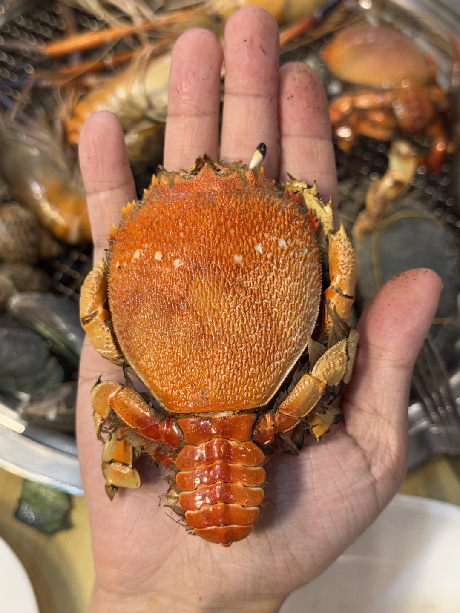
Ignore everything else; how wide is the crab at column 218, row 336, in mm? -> 93
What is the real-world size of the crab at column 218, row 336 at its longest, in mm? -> 133
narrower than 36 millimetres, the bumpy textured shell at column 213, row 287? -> no
